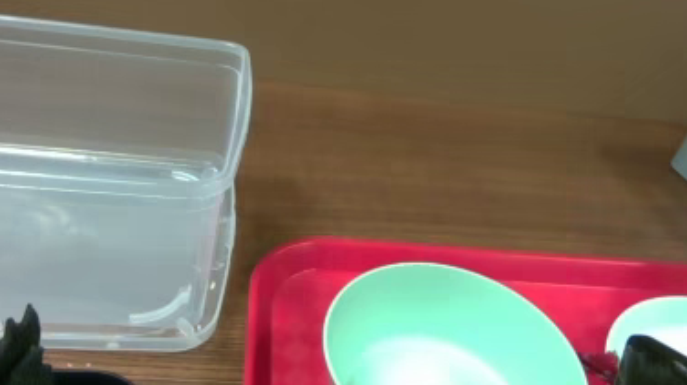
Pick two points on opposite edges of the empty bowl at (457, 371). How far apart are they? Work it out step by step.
Actual size ~ 11.8 cm
Opposite edges: (329, 373), (583, 373)
Size in pixels = 583 - 329 = 254 px
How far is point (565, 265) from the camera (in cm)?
39.7
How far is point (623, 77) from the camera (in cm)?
65.2
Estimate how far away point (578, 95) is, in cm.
65.9
